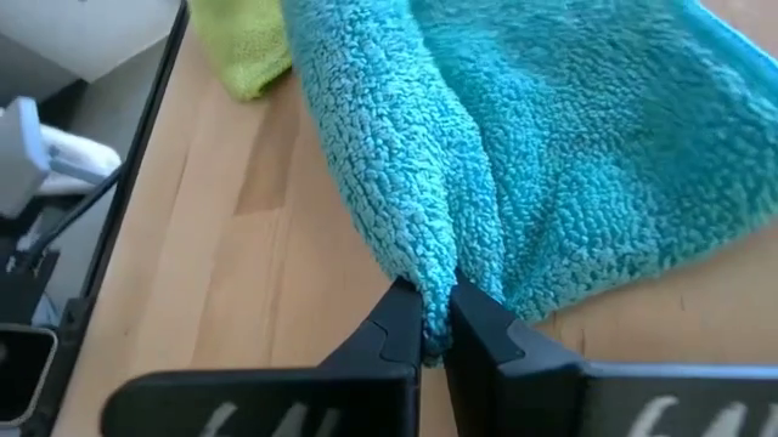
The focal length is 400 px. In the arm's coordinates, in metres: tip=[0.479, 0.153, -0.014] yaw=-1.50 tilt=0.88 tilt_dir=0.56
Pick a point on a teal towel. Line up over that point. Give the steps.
Teal towel: at (428, 282)
Going straight down, the gripper lands at: (427, 287)
Error right in the image ≈ 0.008 m
Error up in the image ≈ -0.004 m
Image right, in the arm's axes = (cos(yaw), sin(yaw)) = (cos(-1.50), sin(-1.50)) = (0.071, -0.997)
Image up, in the arm's axes = (-sin(yaw), cos(yaw)) = (0.997, 0.071)
Move = error right × image right + error up × image up = 0.008 × (0.071, -0.997) + (-0.004) × (0.997, 0.071) = (-0.003, -0.008) m
New position = tip + move = (0.479, 0.153) + (-0.003, -0.008) = (0.476, 0.145) m
Distance to move = √((-0.003)² + (-0.008)²) = 0.009 m
Lined up already (within 0.02 m)? 0.009 < 0.02, so yes
